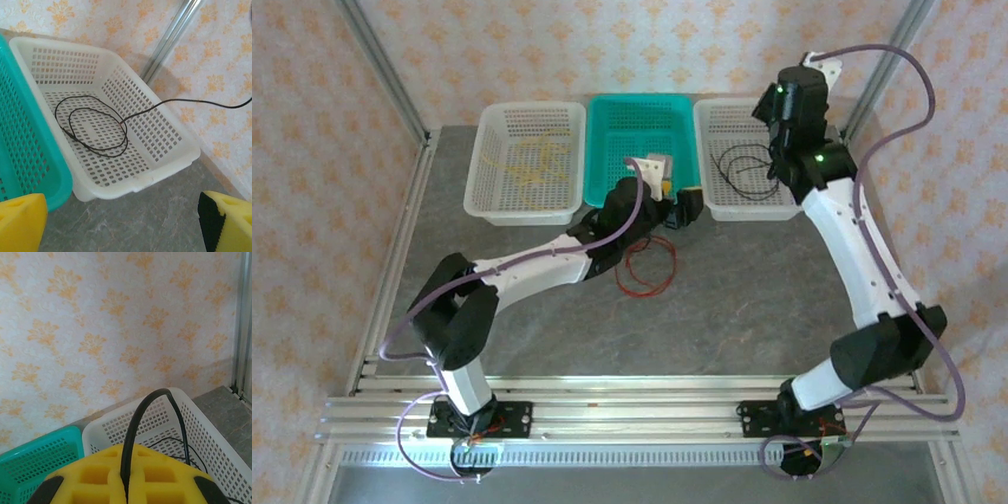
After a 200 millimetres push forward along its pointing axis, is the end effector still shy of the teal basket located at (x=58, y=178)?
no

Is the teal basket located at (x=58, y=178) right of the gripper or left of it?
I'd say left.

